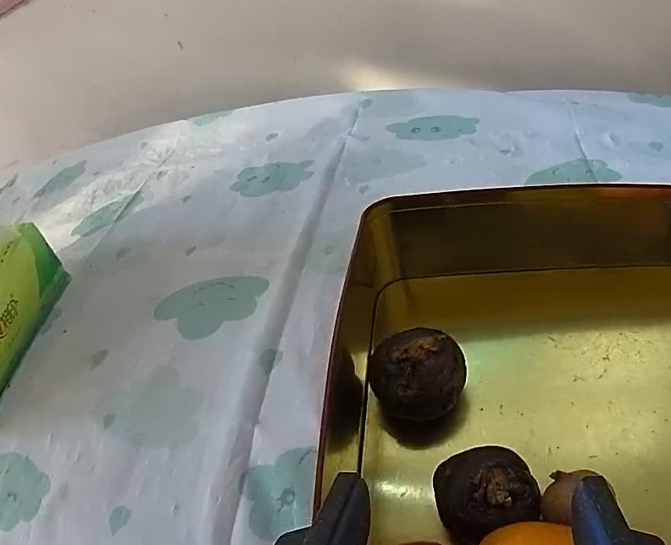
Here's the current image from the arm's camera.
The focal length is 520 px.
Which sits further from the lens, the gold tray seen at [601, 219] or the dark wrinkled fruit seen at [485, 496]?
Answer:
gold tray
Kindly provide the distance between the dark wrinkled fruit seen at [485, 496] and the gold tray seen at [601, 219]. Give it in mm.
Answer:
142
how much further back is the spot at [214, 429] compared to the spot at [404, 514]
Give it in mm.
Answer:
51
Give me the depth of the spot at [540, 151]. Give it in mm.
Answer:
332
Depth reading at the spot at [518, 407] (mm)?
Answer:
188
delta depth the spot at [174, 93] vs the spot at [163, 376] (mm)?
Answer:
385
